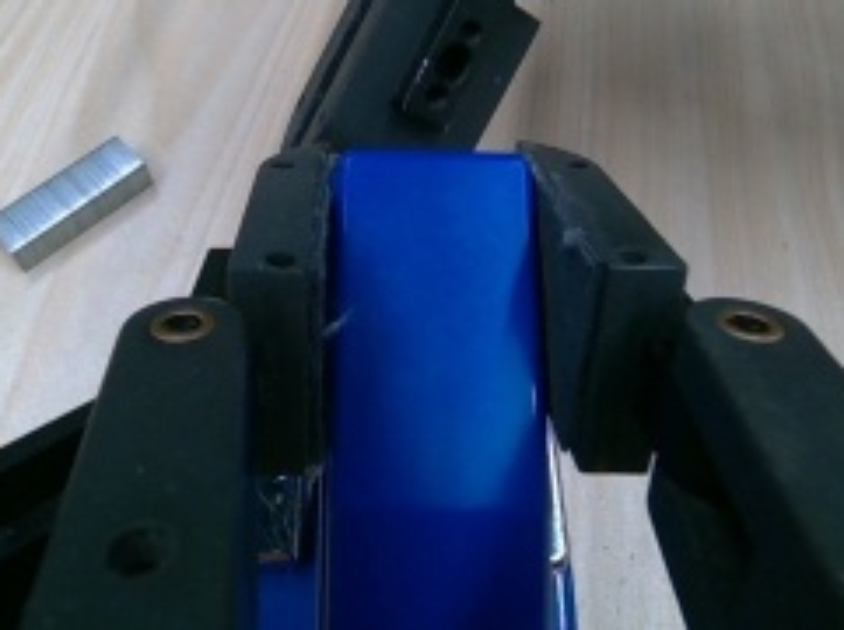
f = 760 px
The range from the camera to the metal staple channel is seven inches.
